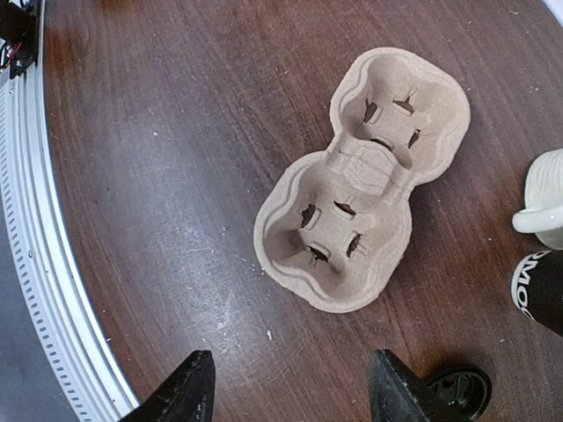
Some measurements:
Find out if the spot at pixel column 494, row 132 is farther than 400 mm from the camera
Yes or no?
no
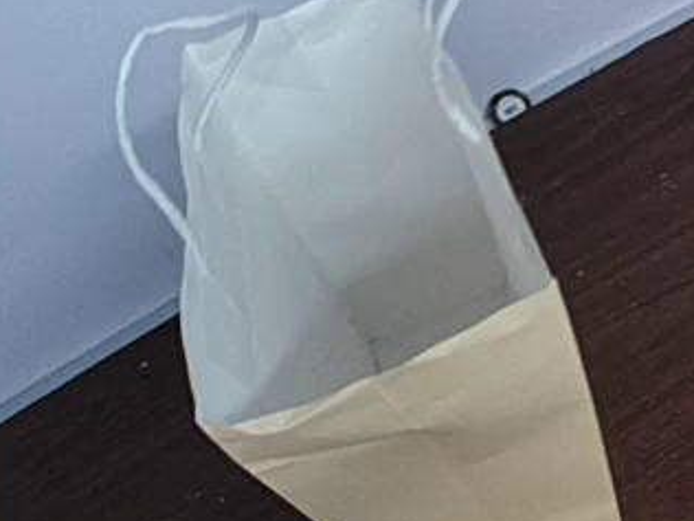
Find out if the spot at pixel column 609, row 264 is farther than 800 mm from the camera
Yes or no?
no
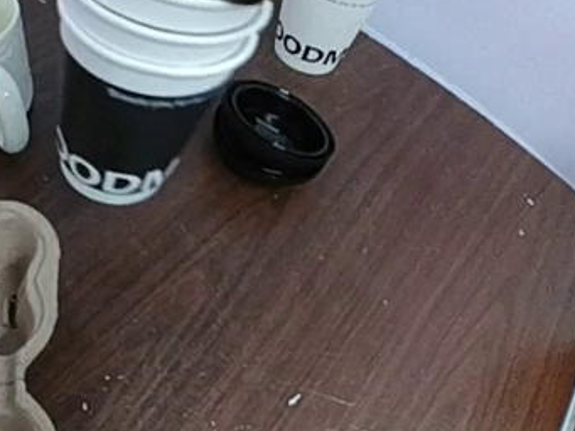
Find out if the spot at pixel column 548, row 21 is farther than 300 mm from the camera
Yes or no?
yes
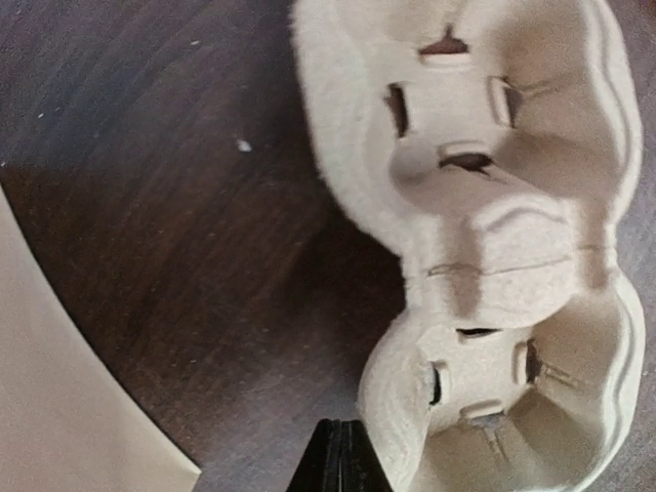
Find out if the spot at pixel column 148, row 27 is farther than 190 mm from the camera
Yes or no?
no
